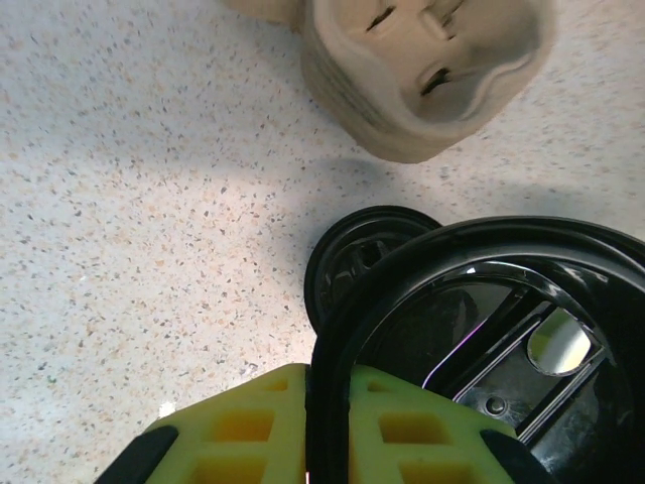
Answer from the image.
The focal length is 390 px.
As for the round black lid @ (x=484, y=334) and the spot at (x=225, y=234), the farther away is the spot at (x=225, y=234).
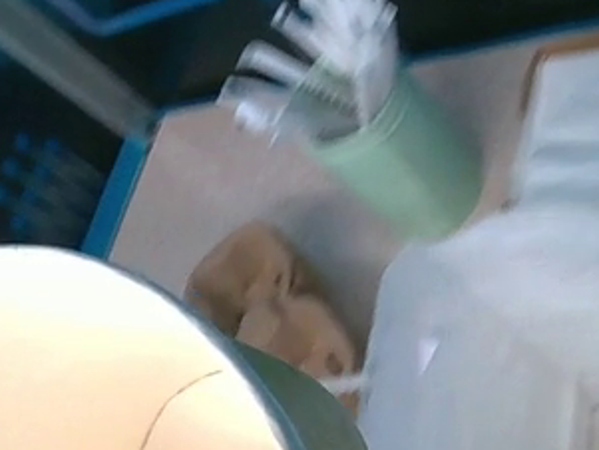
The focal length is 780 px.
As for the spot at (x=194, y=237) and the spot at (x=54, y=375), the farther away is the spot at (x=194, y=237).
